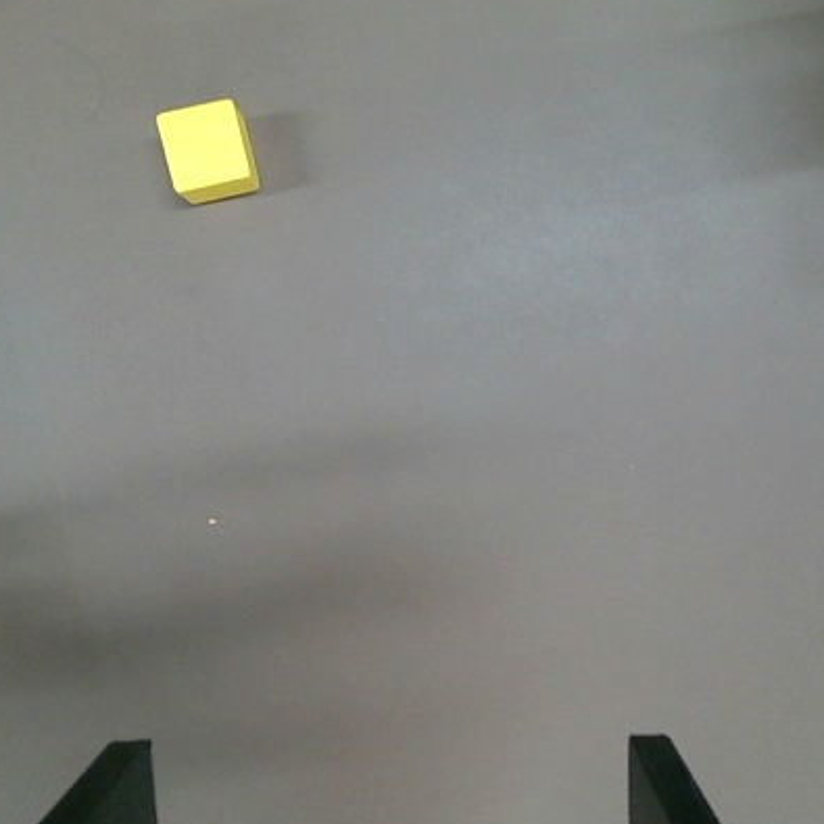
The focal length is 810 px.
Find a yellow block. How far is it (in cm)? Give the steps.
Location: (205, 140)
Opposite edges: (168, 162), (249, 141)
Size in the image = sqrt((249 - 168)^2 + (162 - 141)^2) = 84 px
True size: about 5.3 cm
Depth = focal length * true size / size in the image = 810 * 5.3 / 84 = 51.1 cm
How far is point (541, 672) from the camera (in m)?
0.600
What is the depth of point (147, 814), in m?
0.153
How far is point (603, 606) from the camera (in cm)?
59.4
